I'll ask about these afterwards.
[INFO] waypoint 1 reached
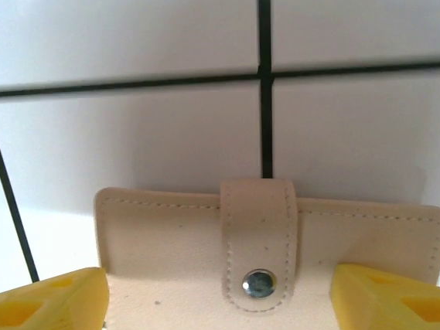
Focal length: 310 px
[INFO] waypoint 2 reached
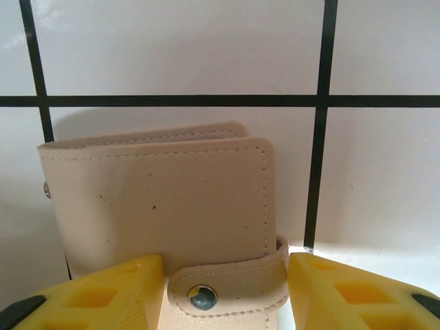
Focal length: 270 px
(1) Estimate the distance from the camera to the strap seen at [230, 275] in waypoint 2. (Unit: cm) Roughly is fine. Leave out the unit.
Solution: 9
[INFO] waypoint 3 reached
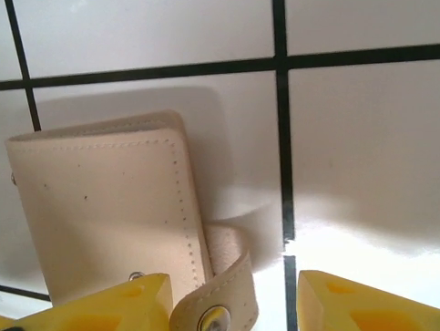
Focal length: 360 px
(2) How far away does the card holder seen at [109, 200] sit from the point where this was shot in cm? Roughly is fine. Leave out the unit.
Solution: 12
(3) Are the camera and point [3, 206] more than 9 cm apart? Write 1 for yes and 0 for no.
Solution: 1
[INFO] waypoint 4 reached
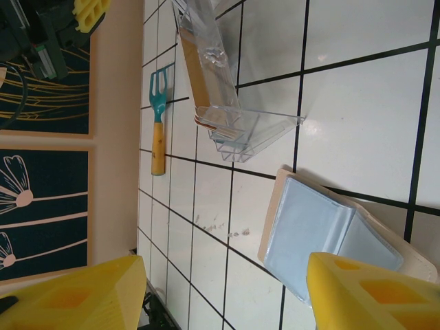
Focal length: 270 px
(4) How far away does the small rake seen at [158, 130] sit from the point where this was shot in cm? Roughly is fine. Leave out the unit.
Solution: 51
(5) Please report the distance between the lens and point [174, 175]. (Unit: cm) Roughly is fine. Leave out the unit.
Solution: 50
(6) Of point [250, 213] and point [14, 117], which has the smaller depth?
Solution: point [250, 213]
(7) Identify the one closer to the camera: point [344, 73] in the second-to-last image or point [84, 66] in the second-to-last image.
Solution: point [344, 73] in the second-to-last image
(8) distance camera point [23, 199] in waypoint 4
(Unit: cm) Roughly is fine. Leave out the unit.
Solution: 62
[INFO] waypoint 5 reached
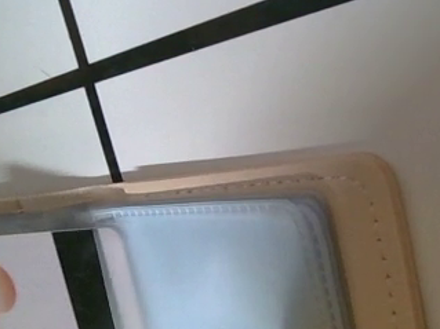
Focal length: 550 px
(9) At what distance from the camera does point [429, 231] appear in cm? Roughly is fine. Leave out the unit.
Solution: 7
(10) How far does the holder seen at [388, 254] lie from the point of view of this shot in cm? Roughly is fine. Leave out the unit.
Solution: 8
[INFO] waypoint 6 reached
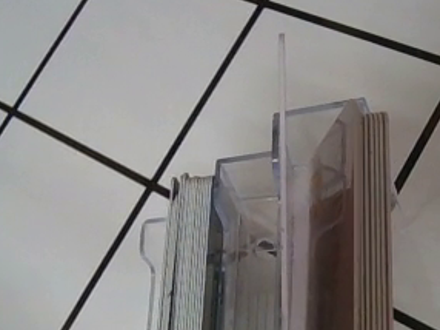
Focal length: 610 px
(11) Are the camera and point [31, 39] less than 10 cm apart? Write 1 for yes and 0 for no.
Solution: 0
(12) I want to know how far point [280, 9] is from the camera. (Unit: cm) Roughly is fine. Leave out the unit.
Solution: 29
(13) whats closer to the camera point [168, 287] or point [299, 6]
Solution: point [168, 287]
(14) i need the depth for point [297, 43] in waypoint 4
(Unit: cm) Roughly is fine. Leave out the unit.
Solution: 25
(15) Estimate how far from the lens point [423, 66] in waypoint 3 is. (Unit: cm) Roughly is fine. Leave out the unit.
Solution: 9
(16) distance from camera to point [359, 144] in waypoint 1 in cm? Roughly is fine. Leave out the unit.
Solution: 9
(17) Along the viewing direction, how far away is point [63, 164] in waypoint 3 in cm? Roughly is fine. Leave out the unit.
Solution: 12
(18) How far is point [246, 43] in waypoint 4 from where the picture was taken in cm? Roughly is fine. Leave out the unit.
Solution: 31
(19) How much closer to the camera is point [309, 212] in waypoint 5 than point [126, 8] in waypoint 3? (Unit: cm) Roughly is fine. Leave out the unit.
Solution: 3
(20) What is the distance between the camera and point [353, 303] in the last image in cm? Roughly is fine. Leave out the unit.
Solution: 10
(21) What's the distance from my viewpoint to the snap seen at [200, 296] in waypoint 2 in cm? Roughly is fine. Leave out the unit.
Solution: 9
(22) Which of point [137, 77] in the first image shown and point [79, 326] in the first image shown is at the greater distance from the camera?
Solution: point [137, 77] in the first image shown
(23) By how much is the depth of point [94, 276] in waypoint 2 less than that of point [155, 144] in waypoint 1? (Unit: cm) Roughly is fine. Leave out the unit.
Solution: 3
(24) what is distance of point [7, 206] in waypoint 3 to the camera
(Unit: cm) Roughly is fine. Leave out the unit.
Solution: 17
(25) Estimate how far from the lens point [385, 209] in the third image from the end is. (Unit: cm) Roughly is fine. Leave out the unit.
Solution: 18
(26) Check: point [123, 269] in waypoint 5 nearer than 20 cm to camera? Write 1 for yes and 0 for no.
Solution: 1
